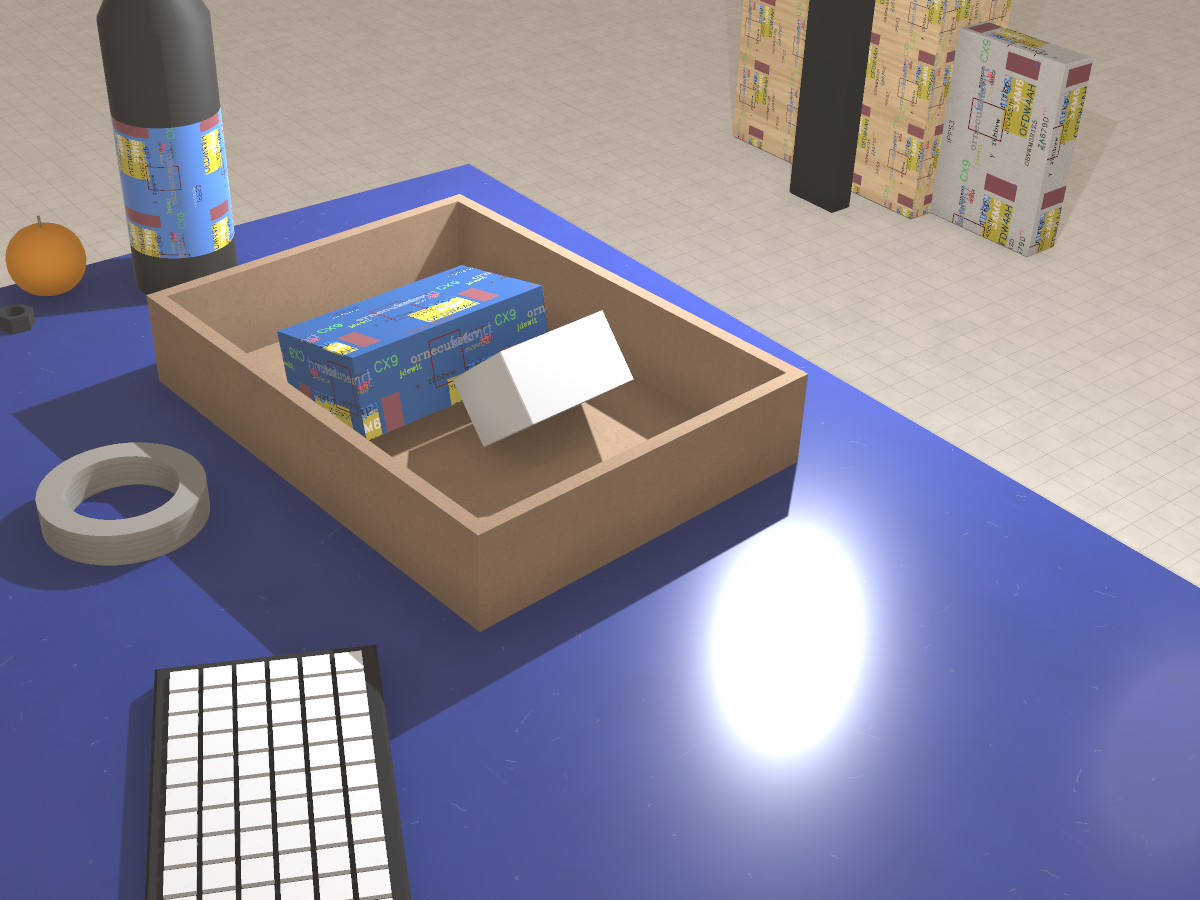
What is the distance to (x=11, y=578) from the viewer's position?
996 millimetres

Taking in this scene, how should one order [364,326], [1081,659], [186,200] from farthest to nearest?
[186,200] > [364,326] > [1081,659]

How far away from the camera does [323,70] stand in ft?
13.203

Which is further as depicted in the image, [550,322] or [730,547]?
[550,322]

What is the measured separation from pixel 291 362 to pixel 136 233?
249 mm

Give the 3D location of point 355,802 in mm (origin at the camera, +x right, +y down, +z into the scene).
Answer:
(-130, 187, 820)

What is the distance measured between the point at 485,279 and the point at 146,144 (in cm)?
30.0

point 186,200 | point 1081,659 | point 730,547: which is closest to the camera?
point 1081,659

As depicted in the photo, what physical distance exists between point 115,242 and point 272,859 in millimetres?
2575

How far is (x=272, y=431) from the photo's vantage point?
3.566 ft

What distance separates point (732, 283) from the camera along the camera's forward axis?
120.91 inches

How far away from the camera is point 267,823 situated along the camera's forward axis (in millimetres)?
805

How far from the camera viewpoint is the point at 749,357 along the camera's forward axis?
3.678 feet

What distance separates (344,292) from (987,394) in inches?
67.33

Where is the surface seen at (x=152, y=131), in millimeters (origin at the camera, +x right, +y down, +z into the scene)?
(-358, -255, 1236)

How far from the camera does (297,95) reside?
3.868 metres

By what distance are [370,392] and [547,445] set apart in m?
0.138

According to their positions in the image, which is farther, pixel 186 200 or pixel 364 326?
pixel 186 200

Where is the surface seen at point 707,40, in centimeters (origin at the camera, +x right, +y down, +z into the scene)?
(30.1, -114.6, 431.8)

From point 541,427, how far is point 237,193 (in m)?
2.385

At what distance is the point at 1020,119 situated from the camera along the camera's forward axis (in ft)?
10.191

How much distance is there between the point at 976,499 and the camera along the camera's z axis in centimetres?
110.4

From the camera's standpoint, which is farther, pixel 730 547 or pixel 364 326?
pixel 364 326
